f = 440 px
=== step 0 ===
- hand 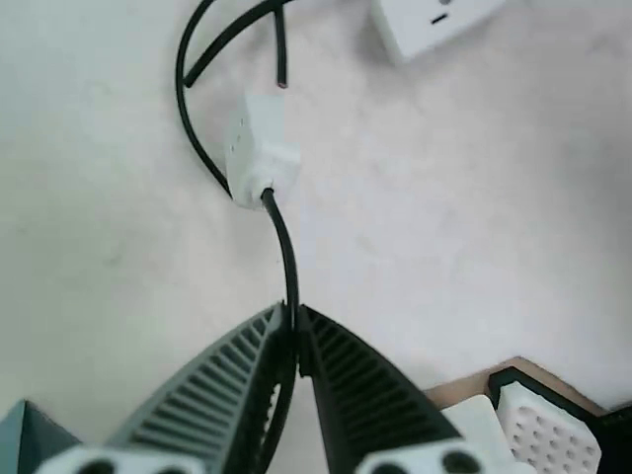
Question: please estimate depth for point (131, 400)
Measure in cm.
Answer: 26.0 cm.

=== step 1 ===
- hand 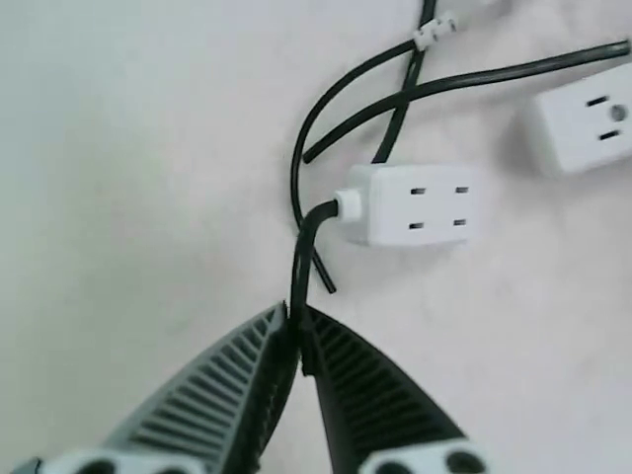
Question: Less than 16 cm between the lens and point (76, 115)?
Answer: No.

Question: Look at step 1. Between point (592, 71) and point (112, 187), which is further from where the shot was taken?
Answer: Point (112, 187).

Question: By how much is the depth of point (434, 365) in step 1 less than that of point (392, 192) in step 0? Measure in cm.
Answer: 2.8 cm.

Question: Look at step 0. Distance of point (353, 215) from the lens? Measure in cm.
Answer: 21.8 cm.

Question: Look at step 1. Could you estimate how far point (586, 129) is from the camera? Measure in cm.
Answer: 15.1 cm.

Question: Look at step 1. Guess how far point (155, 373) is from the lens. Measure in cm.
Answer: 21.2 cm.

